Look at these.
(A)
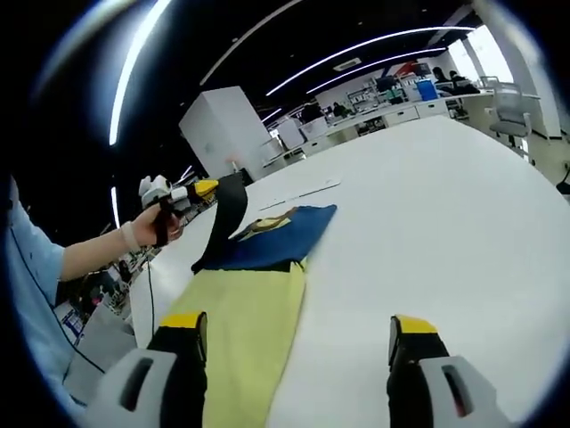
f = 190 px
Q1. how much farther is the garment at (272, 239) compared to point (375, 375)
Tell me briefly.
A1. Around 26.4 centimetres deeper.

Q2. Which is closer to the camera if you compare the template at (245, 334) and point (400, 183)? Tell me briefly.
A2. The template at (245, 334), by the look of it.

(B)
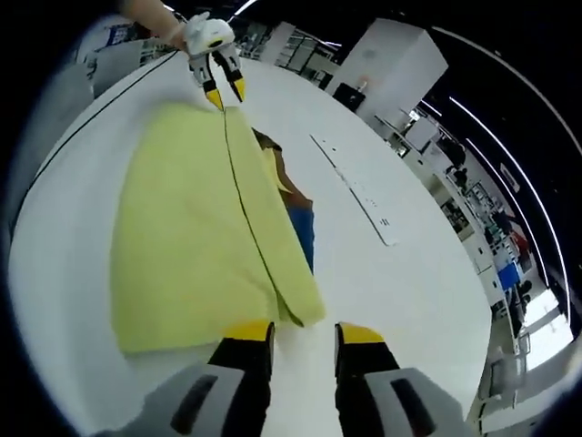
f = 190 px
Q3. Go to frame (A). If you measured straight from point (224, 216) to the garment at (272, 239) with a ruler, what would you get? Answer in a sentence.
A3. It's about 10.3 centimetres.

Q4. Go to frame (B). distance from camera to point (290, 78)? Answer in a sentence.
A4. It's about 93.8 centimetres away.

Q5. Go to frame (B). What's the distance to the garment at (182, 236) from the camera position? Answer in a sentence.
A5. I'd estimate 13.6 centimetres.

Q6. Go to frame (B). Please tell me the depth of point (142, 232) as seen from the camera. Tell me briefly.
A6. Roughly 12.0 centimetres.

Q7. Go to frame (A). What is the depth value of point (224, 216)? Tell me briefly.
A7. 34.6 centimetres from the camera.

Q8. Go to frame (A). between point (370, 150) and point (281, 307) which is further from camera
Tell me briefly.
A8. point (370, 150)

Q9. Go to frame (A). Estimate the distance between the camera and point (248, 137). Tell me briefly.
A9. Roughly 285.0 centimetres from the viewpoint.

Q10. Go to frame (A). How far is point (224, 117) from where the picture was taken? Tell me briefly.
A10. Somewhere near 251.6 centimetres.

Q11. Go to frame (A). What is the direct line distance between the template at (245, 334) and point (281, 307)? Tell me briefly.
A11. approx 5.6 centimetres

